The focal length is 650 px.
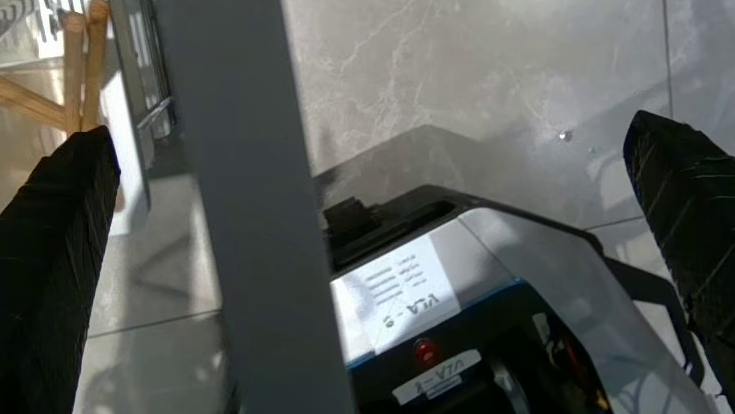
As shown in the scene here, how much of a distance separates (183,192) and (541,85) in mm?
513

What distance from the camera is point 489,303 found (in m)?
0.690

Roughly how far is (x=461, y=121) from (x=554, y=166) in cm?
15.9

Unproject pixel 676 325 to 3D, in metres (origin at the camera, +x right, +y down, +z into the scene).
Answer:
(0.354, 0.137, 0.784)

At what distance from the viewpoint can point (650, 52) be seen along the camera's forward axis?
940 mm

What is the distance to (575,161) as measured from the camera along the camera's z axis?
0.959 metres

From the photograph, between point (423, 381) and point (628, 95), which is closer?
point (423, 381)

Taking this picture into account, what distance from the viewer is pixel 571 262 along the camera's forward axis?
0.708 m

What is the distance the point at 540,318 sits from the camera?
2.666 ft

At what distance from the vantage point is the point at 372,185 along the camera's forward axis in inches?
35.40

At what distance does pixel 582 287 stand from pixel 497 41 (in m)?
0.359

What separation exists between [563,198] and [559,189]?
15 mm

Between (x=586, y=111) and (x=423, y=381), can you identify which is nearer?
(x=423, y=381)

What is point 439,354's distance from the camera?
2.270 ft

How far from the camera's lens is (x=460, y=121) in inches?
35.64

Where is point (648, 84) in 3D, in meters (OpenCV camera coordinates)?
(0.398, -0.176, 0.952)

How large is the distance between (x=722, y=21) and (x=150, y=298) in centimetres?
89.3

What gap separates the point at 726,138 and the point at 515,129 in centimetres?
33.1

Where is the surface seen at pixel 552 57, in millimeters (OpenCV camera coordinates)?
(252, -208, 911)

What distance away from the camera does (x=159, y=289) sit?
2.821ft
